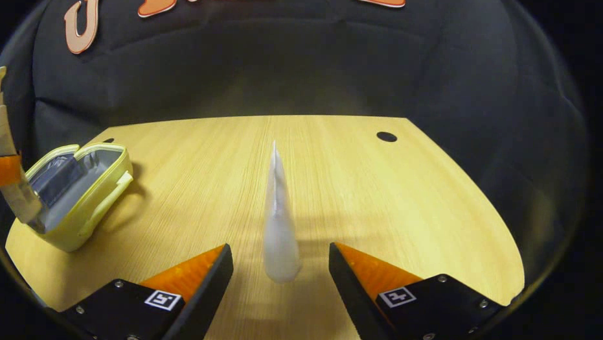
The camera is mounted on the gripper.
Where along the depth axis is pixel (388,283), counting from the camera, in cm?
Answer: Its depth is about 9.0 cm.
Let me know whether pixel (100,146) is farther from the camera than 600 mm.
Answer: no
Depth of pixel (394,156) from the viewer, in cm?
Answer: Close to 41.7 cm.
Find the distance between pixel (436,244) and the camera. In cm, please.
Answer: The camera is 23.8 cm from pixel (436,244).
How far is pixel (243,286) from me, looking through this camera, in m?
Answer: 0.195 m or so.
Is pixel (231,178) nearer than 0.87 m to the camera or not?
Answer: yes
